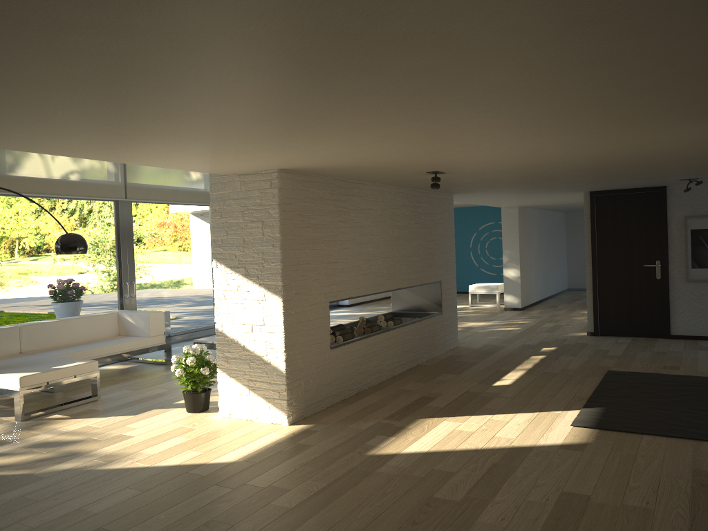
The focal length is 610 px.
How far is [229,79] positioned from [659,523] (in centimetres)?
274

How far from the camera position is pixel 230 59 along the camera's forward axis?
1919 millimetres

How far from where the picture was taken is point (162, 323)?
23.9ft

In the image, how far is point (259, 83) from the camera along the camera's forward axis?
2206mm

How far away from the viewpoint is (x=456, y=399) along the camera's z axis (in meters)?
5.24

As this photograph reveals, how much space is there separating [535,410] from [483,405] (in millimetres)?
417

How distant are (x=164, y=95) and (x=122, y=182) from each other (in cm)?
642

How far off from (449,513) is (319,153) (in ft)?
7.35

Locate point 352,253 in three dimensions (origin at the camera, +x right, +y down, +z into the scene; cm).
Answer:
(-1, -4, 559)

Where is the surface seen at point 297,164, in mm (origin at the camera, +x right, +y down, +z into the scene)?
(-405, -672, 4411)

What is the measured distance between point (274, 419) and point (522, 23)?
12.2ft

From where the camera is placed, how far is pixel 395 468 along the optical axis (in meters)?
3.70

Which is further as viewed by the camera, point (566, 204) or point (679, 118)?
point (566, 204)

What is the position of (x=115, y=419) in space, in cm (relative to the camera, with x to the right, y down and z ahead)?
(-196, 133, 504)

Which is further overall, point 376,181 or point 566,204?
point 566,204

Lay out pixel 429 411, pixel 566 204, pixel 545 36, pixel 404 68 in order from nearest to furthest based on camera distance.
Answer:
pixel 545 36 → pixel 404 68 → pixel 429 411 → pixel 566 204

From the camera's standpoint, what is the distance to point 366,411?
4997 mm

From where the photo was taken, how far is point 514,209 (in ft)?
37.6

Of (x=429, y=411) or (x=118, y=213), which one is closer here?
(x=429, y=411)

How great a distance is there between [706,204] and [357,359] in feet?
16.5

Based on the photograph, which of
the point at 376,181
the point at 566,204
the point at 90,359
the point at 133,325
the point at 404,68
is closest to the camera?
the point at 404,68

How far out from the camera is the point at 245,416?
4.87m

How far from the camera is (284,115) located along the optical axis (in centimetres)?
275
